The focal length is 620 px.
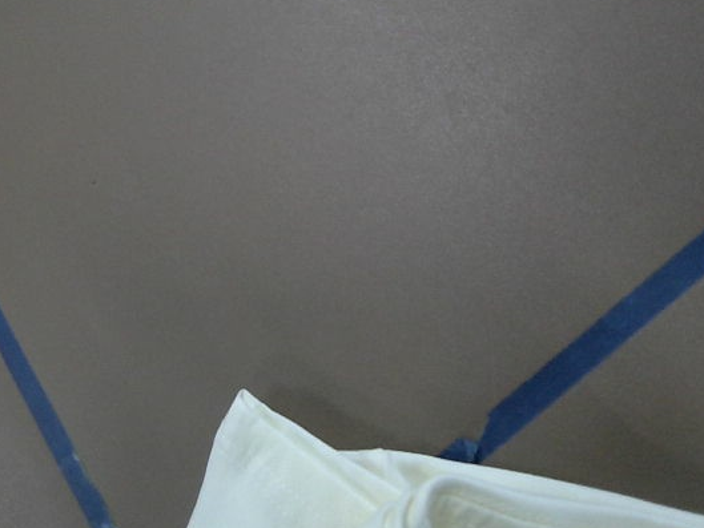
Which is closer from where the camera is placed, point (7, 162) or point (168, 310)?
point (168, 310)

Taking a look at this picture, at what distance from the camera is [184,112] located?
0.265 m

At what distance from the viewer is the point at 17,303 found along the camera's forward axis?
0.270 meters

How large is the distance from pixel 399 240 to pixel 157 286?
10.2 centimetres

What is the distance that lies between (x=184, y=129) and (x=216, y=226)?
0.049 m

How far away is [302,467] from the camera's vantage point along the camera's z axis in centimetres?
20.5

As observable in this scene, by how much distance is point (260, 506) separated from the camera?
20.8 cm

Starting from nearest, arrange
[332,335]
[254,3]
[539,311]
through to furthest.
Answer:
[539,311] → [332,335] → [254,3]

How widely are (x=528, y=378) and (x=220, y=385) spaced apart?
11.1 cm

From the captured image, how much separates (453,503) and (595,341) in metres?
0.066

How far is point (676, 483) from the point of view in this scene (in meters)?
0.177

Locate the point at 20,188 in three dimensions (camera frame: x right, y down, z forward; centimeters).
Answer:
(-15.6, -3.6, 28.6)

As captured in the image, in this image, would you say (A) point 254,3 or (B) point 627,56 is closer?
(B) point 627,56

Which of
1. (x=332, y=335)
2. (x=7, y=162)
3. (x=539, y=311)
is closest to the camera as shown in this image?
(x=539, y=311)

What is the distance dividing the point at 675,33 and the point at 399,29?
0.096 m

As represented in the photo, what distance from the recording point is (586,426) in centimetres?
18.7

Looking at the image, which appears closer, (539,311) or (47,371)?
(539,311)

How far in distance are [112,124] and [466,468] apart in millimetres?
210

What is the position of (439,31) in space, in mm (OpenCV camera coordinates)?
(33, -88, 235)

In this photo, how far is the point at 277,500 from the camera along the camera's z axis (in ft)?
0.675

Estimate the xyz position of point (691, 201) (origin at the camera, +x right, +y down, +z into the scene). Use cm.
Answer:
(10.5, -1.9, 19.3)

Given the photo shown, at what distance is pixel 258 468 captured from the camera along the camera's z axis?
0.692ft

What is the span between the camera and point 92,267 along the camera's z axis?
0.262m
